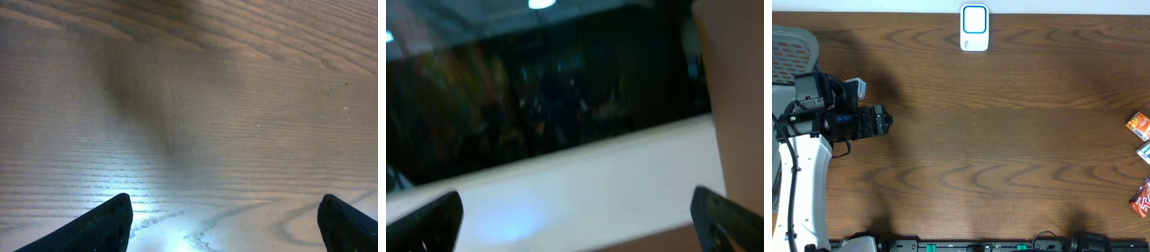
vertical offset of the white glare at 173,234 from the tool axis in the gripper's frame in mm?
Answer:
Jog 149 millimeters down.
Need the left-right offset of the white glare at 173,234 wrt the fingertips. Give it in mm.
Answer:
My estimate is 56 millimeters left.
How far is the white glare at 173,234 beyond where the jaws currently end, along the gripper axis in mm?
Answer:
104 millimeters in the pointing direction.
